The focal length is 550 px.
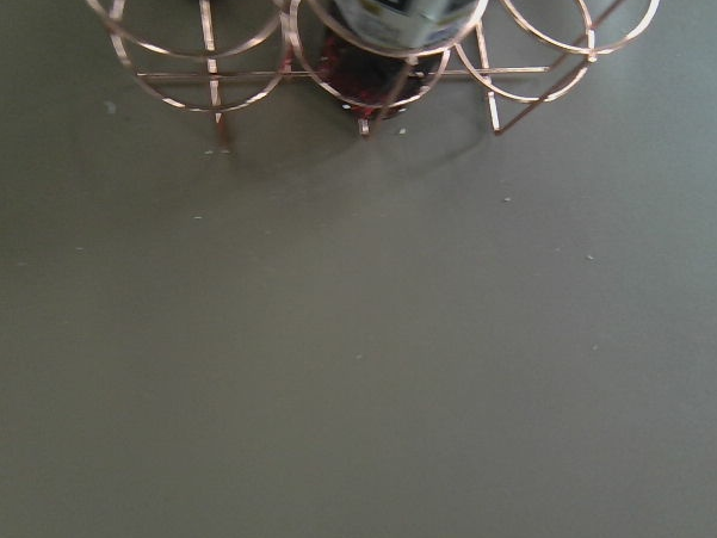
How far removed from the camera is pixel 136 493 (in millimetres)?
315

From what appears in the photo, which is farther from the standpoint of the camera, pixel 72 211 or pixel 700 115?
pixel 700 115

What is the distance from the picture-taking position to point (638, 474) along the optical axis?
14.60 inches

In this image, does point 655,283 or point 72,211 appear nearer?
point 72,211

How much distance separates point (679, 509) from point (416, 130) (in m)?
0.31

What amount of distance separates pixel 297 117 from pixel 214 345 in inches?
5.95

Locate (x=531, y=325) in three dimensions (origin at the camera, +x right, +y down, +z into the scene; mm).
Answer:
(115, 37, 368)

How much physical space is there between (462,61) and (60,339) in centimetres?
30.3

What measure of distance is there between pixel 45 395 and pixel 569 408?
322 millimetres

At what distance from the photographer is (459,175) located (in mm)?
370

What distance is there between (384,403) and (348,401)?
0.075 feet

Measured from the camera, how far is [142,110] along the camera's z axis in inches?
13.27

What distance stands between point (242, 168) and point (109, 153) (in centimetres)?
7.8

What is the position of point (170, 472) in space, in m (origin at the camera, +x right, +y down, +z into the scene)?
(-0.109, 0.118, 0.319)

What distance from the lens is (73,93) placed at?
0.33 m

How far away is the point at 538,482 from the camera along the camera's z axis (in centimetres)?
35.9

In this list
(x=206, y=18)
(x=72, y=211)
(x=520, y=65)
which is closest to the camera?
(x=72, y=211)

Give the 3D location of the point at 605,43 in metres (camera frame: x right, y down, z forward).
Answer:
(0.177, -0.162, 0.399)

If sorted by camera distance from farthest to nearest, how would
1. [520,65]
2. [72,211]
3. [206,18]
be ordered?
[520,65]
[206,18]
[72,211]

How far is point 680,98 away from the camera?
40.6 cm

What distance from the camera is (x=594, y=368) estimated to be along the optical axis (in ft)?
1.22

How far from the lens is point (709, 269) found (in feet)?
1.30

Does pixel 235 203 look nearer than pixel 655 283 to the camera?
Yes
